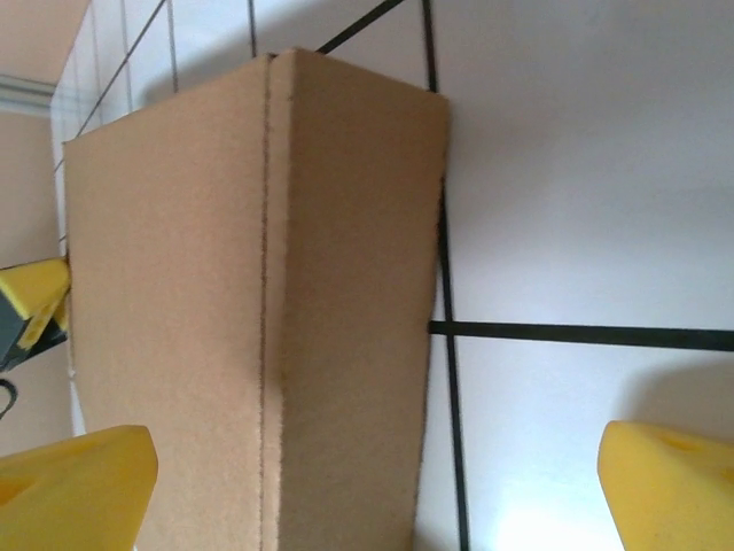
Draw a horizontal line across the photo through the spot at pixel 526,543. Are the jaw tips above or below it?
above
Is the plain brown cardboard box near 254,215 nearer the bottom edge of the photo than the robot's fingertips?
no
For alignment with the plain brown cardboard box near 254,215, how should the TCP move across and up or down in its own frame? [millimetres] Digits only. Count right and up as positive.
[-29, 38]
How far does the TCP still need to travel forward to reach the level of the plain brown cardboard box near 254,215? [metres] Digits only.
0.036
